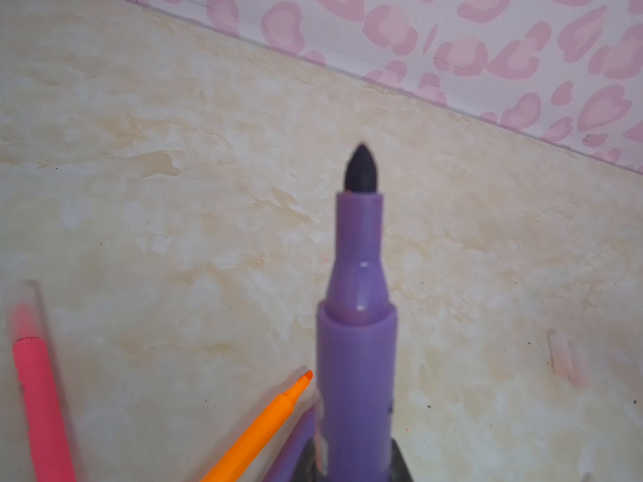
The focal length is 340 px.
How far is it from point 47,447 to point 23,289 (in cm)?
10.3

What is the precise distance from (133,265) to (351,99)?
31.5cm

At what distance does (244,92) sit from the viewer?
0.402m

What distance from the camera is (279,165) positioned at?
35.6 cm

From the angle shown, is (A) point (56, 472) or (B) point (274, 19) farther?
(B) point (274, 19)

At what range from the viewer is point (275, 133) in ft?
1.243

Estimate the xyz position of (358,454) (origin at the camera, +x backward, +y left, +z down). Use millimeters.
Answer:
(-59, -7, 36)

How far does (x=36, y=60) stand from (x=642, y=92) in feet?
2.503

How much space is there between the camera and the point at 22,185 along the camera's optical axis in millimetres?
280

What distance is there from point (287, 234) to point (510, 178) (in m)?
0.323

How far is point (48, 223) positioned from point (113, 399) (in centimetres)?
13.6

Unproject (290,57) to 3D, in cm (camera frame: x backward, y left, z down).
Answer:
(-46.5, 3.8, -22.2)

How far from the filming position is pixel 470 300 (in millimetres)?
321

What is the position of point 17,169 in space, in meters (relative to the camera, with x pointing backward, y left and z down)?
(-0.286, 0.232, -0.050)

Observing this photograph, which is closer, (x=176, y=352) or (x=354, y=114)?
(x=176, y=352)

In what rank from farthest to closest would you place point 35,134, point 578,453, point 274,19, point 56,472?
1. point 274,19
2. point 35,134
3. point 578,453
4. point 56,472

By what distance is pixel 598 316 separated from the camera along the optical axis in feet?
1.154

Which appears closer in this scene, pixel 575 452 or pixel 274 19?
pixel 575 452

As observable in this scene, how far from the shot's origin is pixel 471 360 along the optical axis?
287mm

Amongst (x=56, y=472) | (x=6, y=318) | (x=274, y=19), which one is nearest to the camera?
(x=56, y=472)

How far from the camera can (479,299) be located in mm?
325

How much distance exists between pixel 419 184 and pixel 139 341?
310 mm

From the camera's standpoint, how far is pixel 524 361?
29.9 cm
